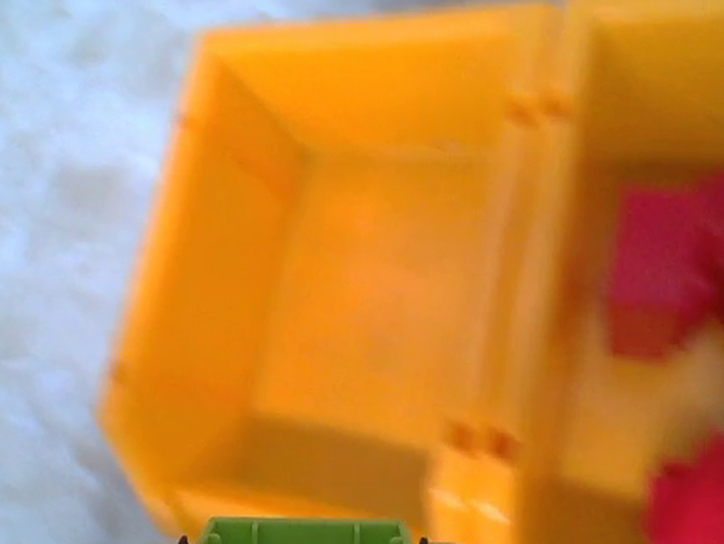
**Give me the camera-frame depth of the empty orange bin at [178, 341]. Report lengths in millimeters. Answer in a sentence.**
The depth is 223 millimetres.

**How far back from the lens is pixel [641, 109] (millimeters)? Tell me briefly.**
215 millimetres from the camera.

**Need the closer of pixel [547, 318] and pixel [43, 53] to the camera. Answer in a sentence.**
It looks like pixel [547, 318] is nearer.

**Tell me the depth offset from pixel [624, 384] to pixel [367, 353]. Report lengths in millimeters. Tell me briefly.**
About 36 millimetres.

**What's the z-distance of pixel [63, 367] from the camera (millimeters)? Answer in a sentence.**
The camera is 320 millimetres from pixel [63, 367].

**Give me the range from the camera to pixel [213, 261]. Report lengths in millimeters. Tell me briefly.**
About 236 millimetres.

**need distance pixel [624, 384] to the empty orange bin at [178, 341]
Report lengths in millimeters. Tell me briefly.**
Estimated: 150 millimetres.

